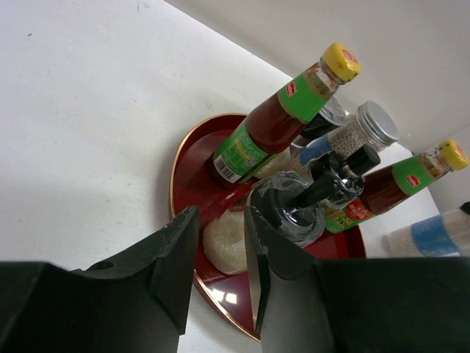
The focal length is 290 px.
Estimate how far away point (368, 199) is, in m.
0.342
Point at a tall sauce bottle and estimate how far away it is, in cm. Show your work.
Position in the image: (276, 121)
Edges: (217, 181), (349, 49)
Span in the image = √((349 - 217)² + (181 - 49)²) = 187 px
Real span ≈ 18.7 cm
Distance = focal length × real span / span in the image = 290 × 18.7 / 187 = 29.0 cm
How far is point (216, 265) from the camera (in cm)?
28.5
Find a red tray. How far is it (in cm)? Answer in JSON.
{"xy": [193, 187], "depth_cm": 32.4}
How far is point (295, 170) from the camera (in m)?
0.399
